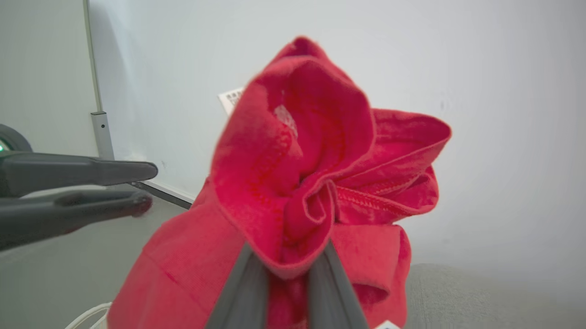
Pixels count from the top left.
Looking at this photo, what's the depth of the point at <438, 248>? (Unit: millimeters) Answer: 595
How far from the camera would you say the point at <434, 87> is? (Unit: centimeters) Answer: 48.7
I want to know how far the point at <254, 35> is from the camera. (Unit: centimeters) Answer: 61.5
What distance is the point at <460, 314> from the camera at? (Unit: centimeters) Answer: 32.7
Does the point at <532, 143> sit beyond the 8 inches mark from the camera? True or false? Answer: true
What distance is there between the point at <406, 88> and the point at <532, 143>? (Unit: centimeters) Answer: 28.6
